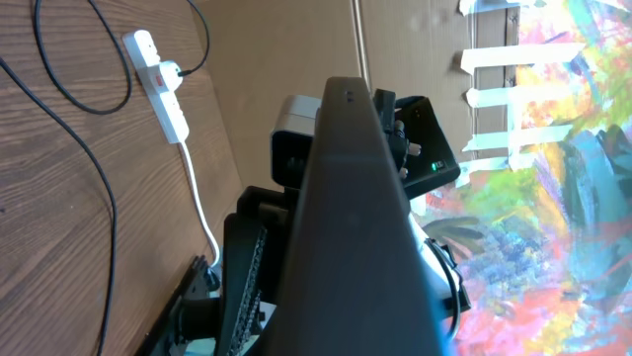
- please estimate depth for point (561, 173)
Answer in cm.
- About 105.0 cm from the camera.
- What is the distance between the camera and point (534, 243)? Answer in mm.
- 1155 mm, roughly.
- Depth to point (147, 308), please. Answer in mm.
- Somewhere near 494 mm.
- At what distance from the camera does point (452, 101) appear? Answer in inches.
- I'd estimate 37.8 in.
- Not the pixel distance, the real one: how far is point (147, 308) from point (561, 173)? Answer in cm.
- My estimate is 122.8 cm.
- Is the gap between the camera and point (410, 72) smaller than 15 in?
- No.
